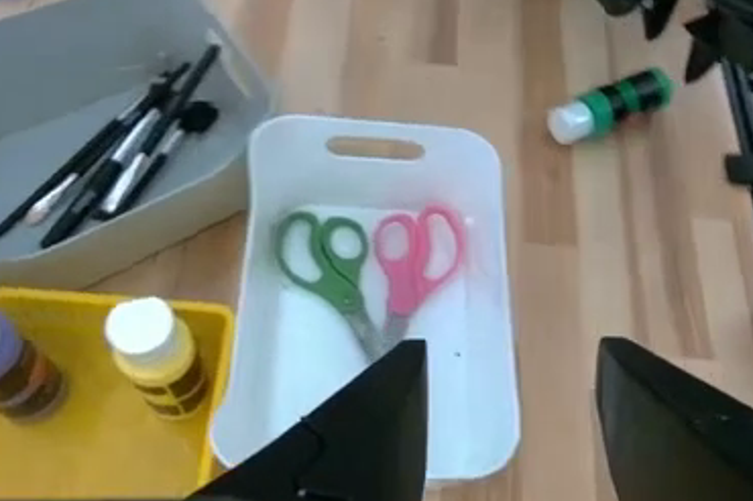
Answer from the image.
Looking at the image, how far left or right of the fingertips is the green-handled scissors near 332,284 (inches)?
Estimate: 3.6 inches to the left.
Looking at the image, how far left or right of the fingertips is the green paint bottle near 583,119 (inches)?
Estimate: 3.0 inches to the right.
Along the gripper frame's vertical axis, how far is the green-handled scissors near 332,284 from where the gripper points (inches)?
It's 3.8 inches down in the gripper's frame.
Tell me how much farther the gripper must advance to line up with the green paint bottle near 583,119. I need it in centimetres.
It's 38.5 centimetres.
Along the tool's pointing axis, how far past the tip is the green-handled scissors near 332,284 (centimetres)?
About 27.7 centimetres along the axis.
